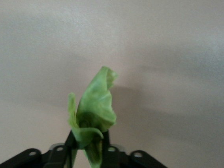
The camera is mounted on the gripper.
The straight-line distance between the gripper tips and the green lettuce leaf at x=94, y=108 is 4.5cm.
